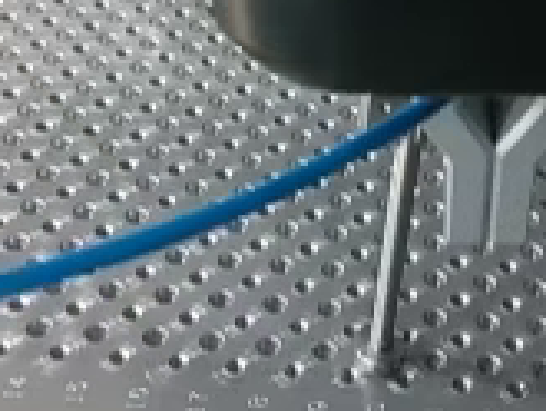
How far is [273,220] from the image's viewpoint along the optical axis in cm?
40.9

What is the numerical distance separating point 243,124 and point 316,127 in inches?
1.28

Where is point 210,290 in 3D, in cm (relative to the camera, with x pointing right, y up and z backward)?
(-2.3, -3.1, -38.3)

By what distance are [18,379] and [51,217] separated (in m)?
0.079

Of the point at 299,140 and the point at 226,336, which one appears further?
the point at 299,140

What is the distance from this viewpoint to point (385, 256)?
32.3cm

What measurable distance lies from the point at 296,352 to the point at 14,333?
0.097m

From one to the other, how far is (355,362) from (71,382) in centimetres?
9.6

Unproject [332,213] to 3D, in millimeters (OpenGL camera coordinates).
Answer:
(24, -3, -414)

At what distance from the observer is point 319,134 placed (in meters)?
0.450

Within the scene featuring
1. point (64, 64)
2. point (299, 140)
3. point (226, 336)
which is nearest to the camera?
point (226, 336)

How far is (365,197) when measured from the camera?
1.382 ft

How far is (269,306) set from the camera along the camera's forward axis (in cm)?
38.0

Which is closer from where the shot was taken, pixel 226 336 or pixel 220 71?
pixel 226 336

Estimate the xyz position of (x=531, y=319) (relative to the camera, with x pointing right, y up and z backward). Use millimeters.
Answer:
(97, -44, -373)

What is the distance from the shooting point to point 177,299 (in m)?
0.379

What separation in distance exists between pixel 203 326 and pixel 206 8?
214 mm

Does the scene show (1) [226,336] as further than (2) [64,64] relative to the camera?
No

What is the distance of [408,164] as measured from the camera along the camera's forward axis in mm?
295

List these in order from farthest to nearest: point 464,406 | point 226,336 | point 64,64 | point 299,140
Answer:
1. point 64,64
2. point 299,140
3. point 226,336
4. point 464,406

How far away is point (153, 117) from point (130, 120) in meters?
0.010

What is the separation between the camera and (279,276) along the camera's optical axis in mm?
388

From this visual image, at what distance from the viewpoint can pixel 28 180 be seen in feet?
1.398
